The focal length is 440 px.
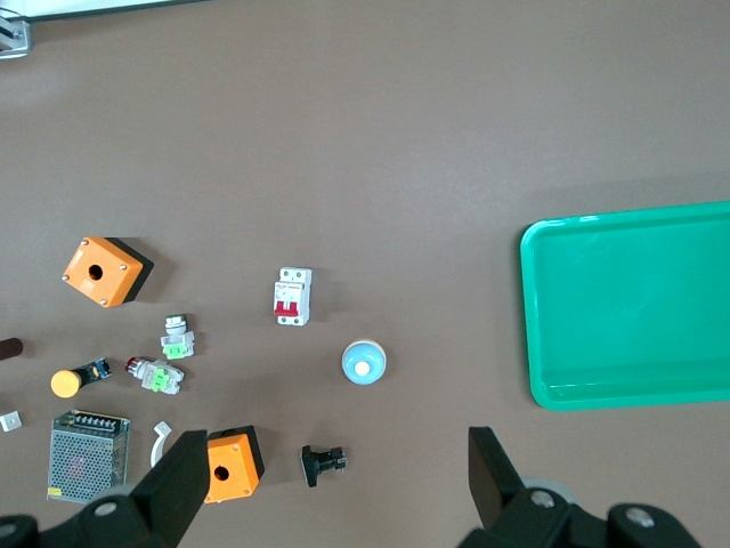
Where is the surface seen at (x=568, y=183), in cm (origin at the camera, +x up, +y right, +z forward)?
(12.8, 27.9, 61.0)

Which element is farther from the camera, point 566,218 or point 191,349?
point 191,349

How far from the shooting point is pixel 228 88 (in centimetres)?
63.8

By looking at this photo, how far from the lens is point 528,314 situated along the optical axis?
606mm

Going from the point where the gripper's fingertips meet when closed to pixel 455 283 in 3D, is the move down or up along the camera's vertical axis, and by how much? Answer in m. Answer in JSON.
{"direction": "up", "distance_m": 0.048}

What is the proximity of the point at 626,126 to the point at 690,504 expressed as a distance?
547mm

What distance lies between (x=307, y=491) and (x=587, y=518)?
65.9 cm

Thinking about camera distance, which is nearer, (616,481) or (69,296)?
(616,481)

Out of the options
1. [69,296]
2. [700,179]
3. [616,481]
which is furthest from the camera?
[69,296]

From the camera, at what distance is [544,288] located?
623 mm

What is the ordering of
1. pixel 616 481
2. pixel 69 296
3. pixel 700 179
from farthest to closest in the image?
pixel 69 296, pixel 616 481, pixel 700 179

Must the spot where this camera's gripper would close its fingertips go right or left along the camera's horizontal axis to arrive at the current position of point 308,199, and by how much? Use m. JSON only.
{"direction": "left", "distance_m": 0.075}

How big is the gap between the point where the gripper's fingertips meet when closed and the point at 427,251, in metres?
0.49

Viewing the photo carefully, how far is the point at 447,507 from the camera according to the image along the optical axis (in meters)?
0.67

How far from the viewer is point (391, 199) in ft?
2.08

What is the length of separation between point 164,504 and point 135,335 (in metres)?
0.65

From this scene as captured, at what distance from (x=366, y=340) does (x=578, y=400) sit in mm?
308

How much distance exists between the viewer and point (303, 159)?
0.64 m

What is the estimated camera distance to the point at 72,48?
65.3 centimetres

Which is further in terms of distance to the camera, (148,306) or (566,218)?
(148,306)

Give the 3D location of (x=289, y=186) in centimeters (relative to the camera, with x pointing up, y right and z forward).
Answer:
(13.0, -11.5, 64.4)

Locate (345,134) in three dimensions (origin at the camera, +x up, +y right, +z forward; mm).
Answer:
(202, -33, 630)

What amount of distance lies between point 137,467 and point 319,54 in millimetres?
698

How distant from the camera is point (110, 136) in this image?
66.0 cm

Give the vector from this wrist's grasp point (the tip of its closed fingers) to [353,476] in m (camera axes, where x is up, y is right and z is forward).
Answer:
(-0.249, -0.012, 0.512)

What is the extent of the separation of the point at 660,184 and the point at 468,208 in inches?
10.34

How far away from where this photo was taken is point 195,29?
0.64m
